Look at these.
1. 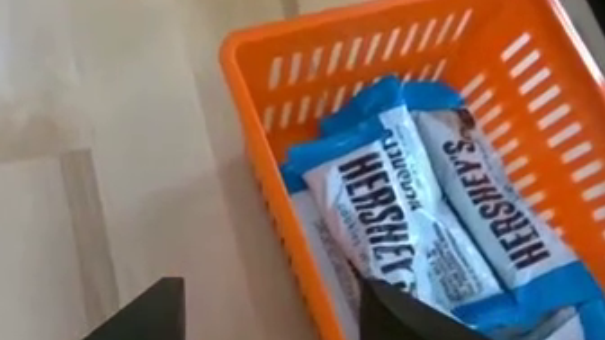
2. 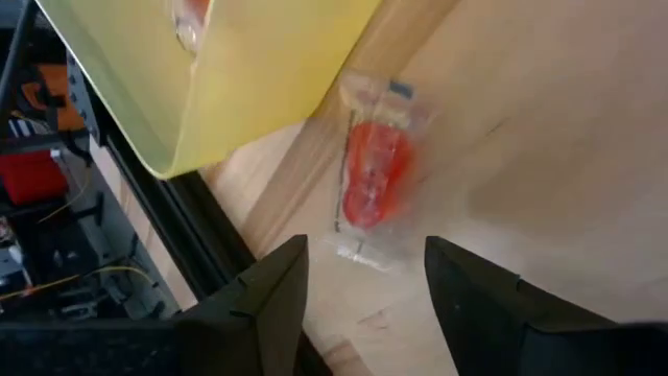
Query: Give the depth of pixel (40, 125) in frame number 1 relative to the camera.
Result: Somewhere near 8.2 inches.
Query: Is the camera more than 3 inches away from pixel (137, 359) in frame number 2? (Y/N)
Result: N
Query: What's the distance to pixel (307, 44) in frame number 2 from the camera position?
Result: Depth: 4.1 inches.
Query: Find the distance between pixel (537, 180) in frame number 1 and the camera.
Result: Pixel (537, 180) in frame number 1 sits about 8.5 inches away.
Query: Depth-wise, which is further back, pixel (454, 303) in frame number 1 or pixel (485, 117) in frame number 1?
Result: Pixel (485, 117) in frame number 1, by depth.
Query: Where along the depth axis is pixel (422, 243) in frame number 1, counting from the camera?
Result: About 7.5 inches.
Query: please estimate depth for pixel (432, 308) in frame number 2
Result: Depth: 5.5 inches.
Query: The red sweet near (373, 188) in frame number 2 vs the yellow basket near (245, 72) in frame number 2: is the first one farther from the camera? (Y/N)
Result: Y
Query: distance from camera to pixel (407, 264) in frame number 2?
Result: Estimated at 5.5 inches.
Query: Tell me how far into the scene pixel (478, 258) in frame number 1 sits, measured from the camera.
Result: 7.6 inches or so.
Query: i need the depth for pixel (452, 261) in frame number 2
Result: Approximately 3.4 inches.
